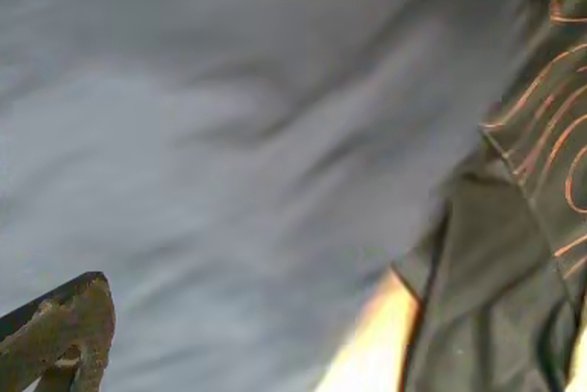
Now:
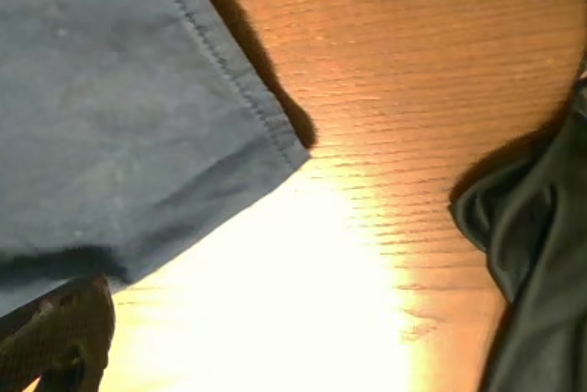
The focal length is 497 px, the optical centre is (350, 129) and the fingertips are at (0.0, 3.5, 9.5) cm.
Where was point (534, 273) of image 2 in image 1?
[438, 271]
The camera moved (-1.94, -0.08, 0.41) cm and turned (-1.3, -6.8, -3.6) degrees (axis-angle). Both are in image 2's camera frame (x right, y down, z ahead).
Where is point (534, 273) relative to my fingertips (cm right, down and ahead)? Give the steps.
Same point in image 1: (438, 271)
Lens distortion: small
Without the rotation = (438, 271) rotated by (1.3, 6.8, 3.6) degrees = (491, 270)
Disparity in x = 491 - 534 = -43 px
Pixels from centre = 491 - 350 = 141 px
Depth = (focal length * move right - pixels from centre * move ahead) / disparity = (497 * (-1.94) - 141 * 0.41) / (-43) = (-964.18 - 57.81) / (-43) = -1021.99 / (-43) = 23.8 cm
Right of the camera = (x - centre x) * depth / focal length = (534 - 350) * 23.8 / 497 = 8.8 cm
Down from the camera = (y - centre y) * depth / focal length = (273 - 129) * 23.8 / 497 = 6.9 cm
Offset = (right, down, depth) - fingertips = (8.8, 6.9, 23.8) - (0.0, 3.5, 9.5) = (8.8, 3.4, 14.3) cm
Would the fingertips close on that exact spot? no
